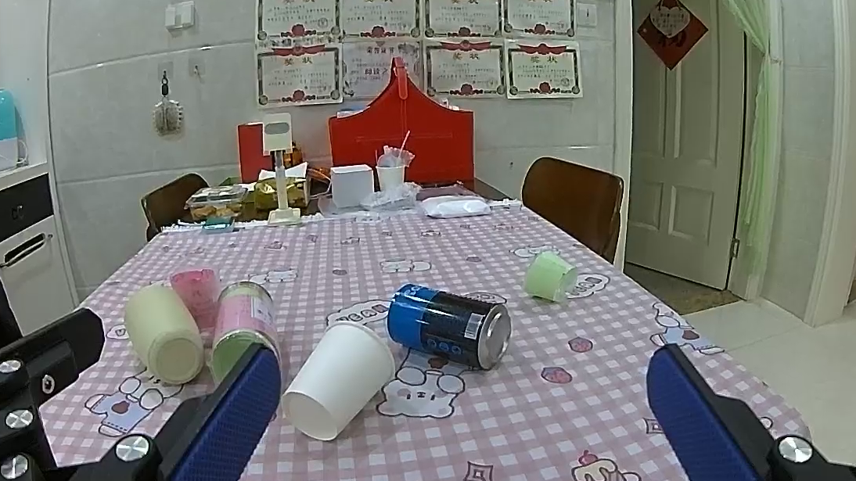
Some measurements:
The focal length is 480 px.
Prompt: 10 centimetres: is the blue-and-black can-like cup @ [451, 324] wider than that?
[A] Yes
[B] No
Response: [B] No

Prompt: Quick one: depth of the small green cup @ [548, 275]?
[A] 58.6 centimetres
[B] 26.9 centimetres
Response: [A] 58.6 centimetres

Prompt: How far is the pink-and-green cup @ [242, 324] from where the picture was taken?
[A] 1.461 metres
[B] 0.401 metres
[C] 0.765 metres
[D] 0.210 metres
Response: [B] 0.401 metres

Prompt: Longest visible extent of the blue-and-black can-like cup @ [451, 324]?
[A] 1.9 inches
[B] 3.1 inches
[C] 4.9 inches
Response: [C] 4.9 inches

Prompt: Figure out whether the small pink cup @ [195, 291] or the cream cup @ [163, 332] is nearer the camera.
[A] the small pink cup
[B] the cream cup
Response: [B] the cream cup

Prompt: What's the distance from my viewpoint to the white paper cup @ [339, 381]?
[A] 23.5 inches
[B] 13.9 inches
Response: [B] 13.9 inches

